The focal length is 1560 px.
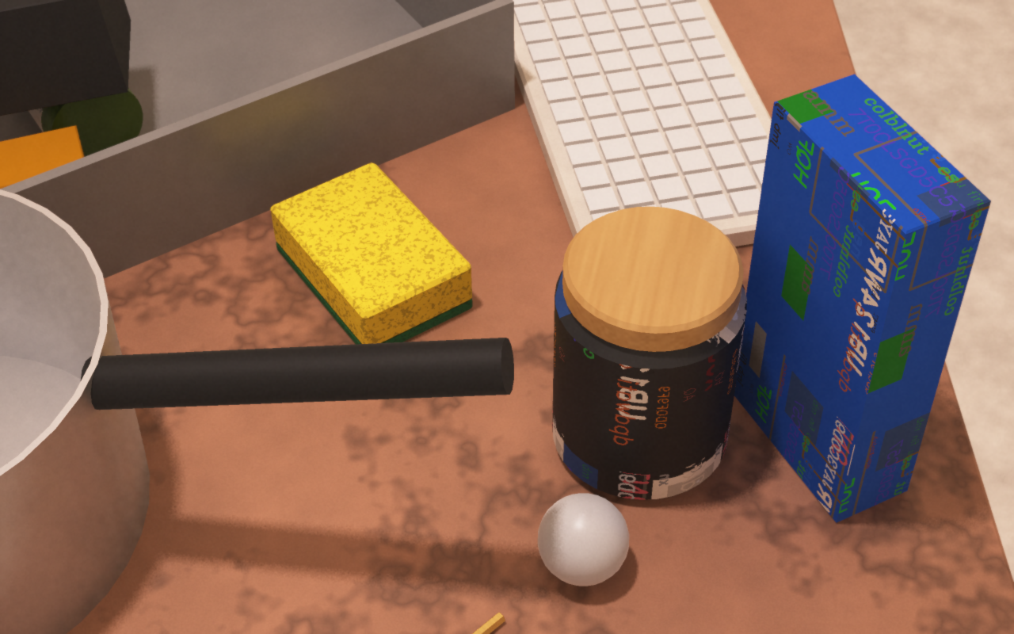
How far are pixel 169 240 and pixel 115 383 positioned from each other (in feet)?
0.727

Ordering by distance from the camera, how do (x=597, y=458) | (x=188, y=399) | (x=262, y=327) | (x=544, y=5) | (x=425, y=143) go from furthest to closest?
(x=544, y=5) → (x=425, y=143) → (x=262, y=327) → (x=597, y=458) → (x=188, y=399)

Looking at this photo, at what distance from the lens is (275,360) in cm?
60.5

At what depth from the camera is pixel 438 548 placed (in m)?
0.700

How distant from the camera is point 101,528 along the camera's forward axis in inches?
26.05

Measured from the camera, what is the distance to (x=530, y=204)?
0.856 meters

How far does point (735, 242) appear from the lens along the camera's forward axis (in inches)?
32.55

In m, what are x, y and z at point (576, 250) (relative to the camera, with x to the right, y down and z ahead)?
(0.029, -0.028, 0.665)

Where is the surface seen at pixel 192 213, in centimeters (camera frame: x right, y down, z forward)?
(-16.6, -5.5, 82.5)

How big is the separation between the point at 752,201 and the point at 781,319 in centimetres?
15.6

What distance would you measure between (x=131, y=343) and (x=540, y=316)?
8.16 inches

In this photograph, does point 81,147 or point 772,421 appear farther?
point 81,147

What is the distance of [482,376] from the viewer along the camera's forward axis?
0.585 meters

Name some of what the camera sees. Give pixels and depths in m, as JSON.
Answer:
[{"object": "sponge", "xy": [372, 257], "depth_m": 0.783}, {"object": "box", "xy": [852, 291], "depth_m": 0.624}]

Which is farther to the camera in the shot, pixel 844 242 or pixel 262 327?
pixel 262 327

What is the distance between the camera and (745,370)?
29.07 inches

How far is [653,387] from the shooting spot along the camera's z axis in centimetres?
65.4

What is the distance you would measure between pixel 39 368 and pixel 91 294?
10.0 cm
